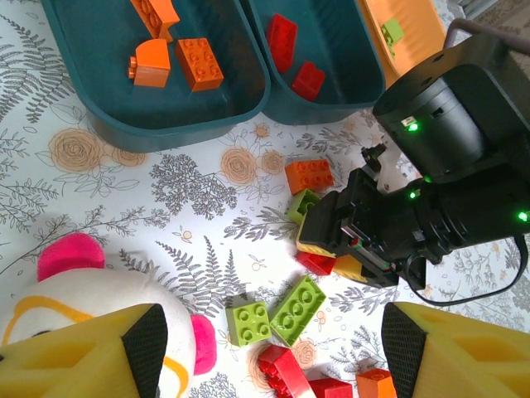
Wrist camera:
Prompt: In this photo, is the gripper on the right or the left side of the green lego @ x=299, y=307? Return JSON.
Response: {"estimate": "left"}

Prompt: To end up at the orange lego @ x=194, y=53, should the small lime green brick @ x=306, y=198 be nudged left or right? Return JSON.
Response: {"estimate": "left"}

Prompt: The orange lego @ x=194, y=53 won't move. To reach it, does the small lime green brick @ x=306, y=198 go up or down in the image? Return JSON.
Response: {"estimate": "up"}

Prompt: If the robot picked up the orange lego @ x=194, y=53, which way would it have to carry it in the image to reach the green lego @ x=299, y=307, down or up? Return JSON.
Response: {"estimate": "down"}

